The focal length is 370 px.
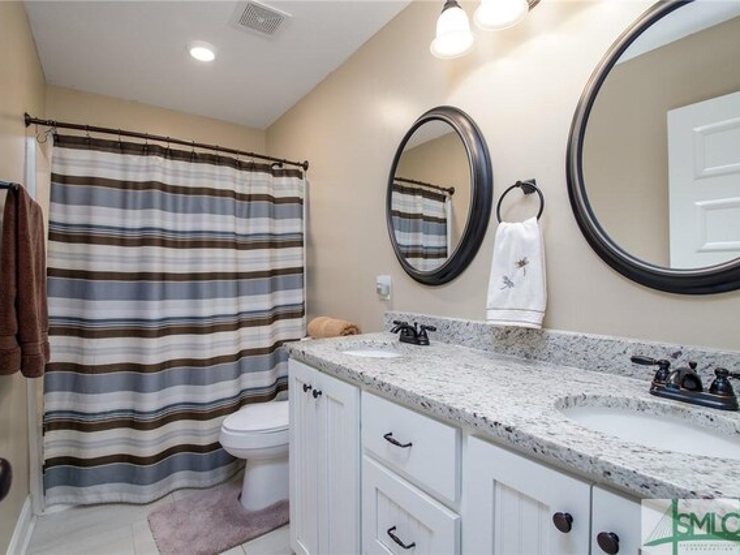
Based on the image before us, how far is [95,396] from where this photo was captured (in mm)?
1832

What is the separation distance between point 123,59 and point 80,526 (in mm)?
2527

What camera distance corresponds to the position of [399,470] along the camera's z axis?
38.6 inches

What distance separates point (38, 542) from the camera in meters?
1.61

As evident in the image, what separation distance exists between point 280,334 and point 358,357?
3.96ft

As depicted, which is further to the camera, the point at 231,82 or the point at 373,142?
the point at 231,82

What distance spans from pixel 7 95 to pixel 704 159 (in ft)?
7.72

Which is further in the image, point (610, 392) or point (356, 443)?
point (356, 443)

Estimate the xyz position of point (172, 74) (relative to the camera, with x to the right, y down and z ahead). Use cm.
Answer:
(-126, -129, 231)

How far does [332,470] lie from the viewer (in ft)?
4.03

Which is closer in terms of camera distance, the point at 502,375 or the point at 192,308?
the point at 502,375

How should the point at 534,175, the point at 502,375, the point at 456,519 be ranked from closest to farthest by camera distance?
the point at 456,519 → the point at 502,375 → the point at 534,175

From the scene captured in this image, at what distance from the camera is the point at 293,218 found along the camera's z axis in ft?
7.99

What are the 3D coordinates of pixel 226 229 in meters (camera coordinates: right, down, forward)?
(-0.86, -0.28, 2.17)

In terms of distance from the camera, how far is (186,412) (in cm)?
205

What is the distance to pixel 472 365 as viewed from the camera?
119cm

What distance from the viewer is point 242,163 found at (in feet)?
7.42

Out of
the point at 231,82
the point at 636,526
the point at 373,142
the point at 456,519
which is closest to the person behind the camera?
the point at 636,526

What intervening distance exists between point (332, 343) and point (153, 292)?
1110mm

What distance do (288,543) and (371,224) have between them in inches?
62.4

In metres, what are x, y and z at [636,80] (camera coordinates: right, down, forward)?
(0.75, -0.55, 1.06)

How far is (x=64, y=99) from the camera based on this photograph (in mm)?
2425

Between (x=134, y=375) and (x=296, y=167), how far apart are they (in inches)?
66.0
